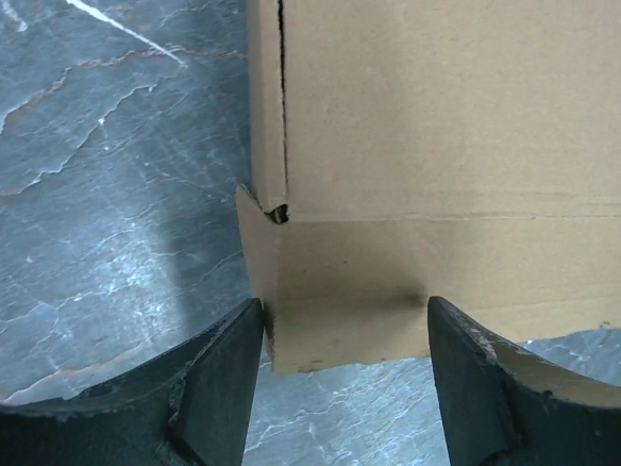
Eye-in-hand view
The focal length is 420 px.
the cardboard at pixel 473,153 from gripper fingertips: 7.0cm
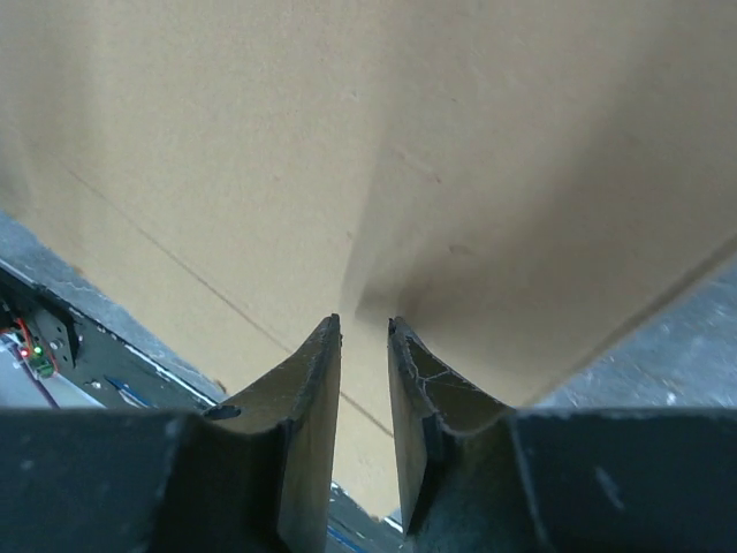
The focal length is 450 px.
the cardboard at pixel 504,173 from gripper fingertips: 6.7cm
